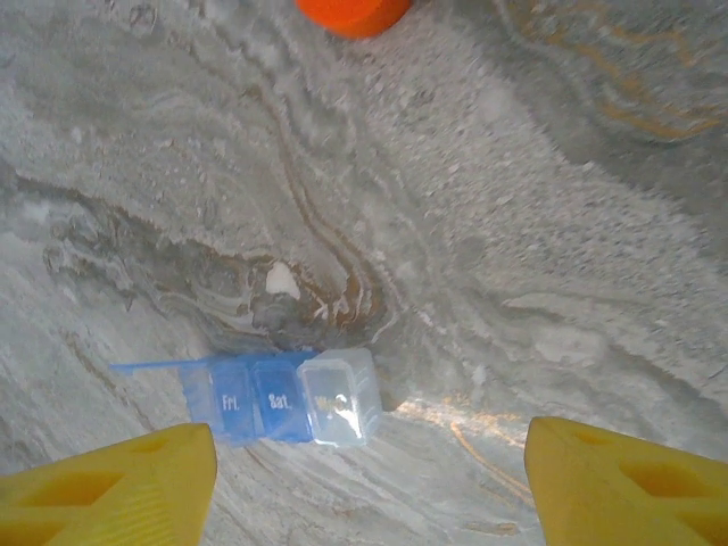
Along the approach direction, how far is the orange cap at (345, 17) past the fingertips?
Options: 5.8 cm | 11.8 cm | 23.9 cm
11.8 cm
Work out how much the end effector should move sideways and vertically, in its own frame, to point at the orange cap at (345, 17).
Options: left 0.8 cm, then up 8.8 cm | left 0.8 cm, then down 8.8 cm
left 0.8 cm, then up 8.8 cm
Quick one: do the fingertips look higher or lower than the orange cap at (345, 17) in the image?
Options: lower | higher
lower
